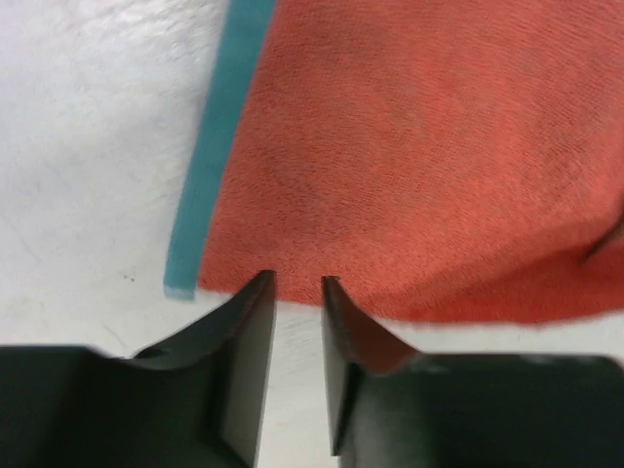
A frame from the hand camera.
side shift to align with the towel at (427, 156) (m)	0.05 right
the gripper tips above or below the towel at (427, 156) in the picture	below
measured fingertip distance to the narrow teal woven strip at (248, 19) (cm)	9
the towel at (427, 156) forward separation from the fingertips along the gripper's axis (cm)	4
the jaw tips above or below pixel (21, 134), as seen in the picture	below
